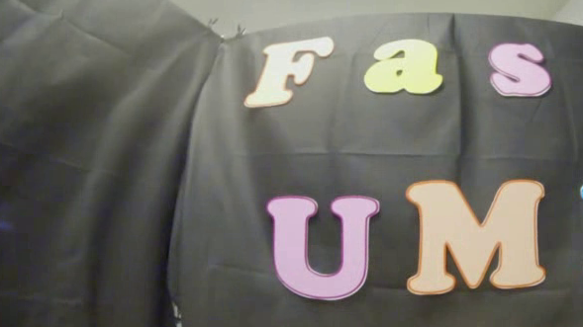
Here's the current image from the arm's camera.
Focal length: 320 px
Query: distance from camera to pixel (376, 29), in m? Reply in plain English.
Result: The camera is separated from pixel (376, 29) by 1.100 m.
Query: Which is closest to the camera between pixel (381, 276) and pixel (215, 265)? Reply in plain English.
Result: In the comparison between pixel (381, 276) and pixel (215, 265), the closer to the camera is pixel (381, 276).
Query: Looking at this photo, what's the depth of pixel (216, 198), in m? Reply in plain English.
Result: The camera depth at pixel (216, 198) is 1.008 m.
Query: Distance, pixel (215, 265) to pixel (422, 293), in m? Reply in plain English.
Result: The segment joining pixel (215, 265) and pixel (422, 293) has a length of 0.595 m.
Query: whether pixel (422, 293) is farther from the viewer than pixel (164, 185)
Result: No
Query: Find the distance between pixel (559, 266) and the camera. [m] Reply in plain English.
Result: Pixel (559, 266) lies at roughly 0.525 m from the camera.
Query: distance from pixel (164, 185) to pixel (559, 266), in m? Reply in plain English.
Result: The vector from pixel (164, 185) to pixel (559, 266) has a length of 1.197 m.
